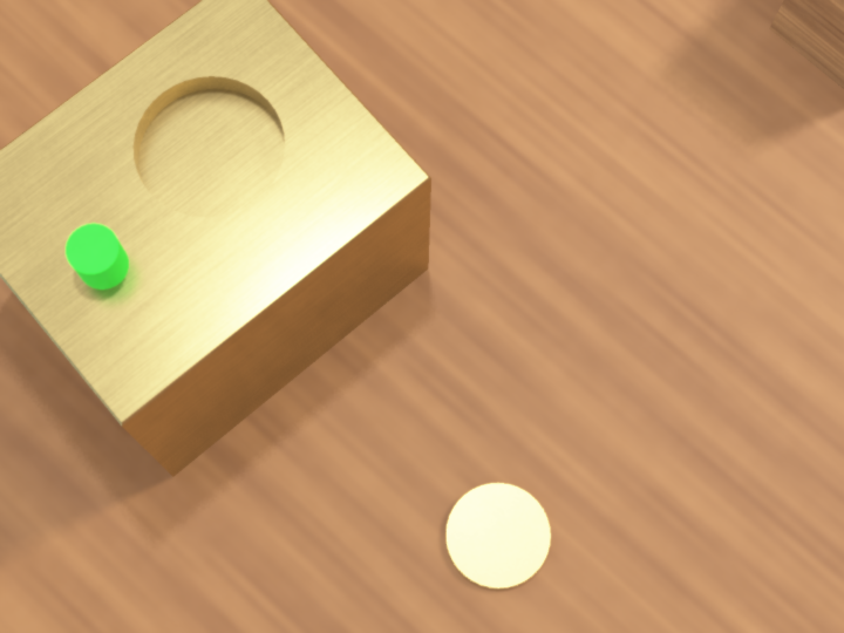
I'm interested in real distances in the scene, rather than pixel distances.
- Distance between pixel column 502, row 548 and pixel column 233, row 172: 11.1 cm
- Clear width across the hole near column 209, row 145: 3.2 cm
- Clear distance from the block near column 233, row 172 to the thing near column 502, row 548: 5.0 cm
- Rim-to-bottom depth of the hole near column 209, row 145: 0.6 cm
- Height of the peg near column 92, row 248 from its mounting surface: 1.1 cm
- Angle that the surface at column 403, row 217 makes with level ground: 90 deg
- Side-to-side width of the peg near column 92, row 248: 1.1 cm
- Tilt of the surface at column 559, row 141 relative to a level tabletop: 0 deg
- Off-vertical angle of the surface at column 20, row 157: 90 deg
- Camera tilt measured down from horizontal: 74 deg
